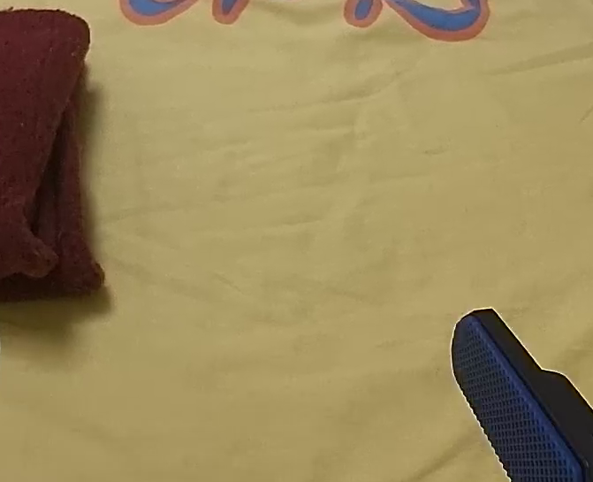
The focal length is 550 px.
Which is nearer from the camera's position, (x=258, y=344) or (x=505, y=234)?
(x=258, y=344)

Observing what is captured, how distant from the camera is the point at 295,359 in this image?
306mm

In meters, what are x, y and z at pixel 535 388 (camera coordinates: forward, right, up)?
(0.085, 0.041, -0.026)

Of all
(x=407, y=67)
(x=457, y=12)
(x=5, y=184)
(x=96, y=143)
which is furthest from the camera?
(x=457, y=12)

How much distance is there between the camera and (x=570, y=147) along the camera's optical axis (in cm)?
40.7

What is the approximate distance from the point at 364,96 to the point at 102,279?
23.4 centimetres

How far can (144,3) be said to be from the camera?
433 mm

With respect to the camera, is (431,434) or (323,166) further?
(323,166)

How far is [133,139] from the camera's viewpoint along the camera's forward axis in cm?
36.4

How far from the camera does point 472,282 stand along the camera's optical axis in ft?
1.12

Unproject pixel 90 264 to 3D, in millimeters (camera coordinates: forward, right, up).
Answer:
(307, -120, -16)

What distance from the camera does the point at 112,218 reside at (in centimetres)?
33.4

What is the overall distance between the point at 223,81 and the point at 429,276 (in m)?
0.21

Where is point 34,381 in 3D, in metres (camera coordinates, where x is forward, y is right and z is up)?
(0.278, -0.144, -0.084)

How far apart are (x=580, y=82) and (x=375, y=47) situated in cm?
20.3

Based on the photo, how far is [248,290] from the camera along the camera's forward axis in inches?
12.72

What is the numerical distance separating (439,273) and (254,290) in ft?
0.39

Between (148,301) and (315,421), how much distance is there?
4.66 inches

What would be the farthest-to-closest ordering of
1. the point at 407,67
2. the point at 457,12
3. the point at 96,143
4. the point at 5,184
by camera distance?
1. the point at 457,12
2. the point at 407,67
3. the point at 96,143
4. the point at 5,184

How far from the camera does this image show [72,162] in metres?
0.32

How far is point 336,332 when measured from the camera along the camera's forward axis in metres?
0.32

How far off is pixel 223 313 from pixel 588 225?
27.2cm

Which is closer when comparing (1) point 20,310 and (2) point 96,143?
(1) point 20,310
